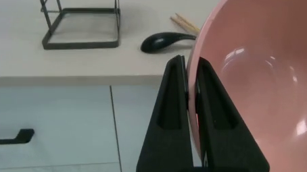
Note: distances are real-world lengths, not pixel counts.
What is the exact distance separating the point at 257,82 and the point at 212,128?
0.096 meters

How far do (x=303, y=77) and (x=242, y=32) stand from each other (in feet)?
0.193

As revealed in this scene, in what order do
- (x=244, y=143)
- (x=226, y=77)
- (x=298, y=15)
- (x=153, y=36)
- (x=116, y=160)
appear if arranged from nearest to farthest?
1. (x=244, y=143)
2. (x=298, y=15)
3. (x=226, y=77)
4. (x=153, y=36)
5. (x=116, y=160)

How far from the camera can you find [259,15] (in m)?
0.125

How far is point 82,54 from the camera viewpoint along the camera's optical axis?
0.336m

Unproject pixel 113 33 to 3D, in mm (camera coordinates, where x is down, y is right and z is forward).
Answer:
(-90, -65, 380)

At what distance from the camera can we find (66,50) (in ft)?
1.136

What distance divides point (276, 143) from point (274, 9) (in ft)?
0.292

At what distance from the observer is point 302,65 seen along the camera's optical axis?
0.145 metres

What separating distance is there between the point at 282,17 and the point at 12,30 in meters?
0.421

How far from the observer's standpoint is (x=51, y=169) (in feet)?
1.493

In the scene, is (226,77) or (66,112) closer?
(226,77)

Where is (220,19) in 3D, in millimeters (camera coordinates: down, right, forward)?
(-38, 38, 120)

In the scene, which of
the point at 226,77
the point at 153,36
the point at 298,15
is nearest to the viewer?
the point at 298,15

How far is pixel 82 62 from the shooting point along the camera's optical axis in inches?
12.67

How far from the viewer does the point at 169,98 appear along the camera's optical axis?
8.7 cm

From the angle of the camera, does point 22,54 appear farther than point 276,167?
Yes

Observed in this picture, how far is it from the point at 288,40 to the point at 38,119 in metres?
0.359

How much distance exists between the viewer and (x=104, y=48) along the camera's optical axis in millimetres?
348

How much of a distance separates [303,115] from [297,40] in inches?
2.07

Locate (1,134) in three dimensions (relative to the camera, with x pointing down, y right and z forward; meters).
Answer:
(0.079, -0.246, 0.386)

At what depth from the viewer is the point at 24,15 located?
44.5 centimetres

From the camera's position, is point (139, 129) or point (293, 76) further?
point (139, 129)
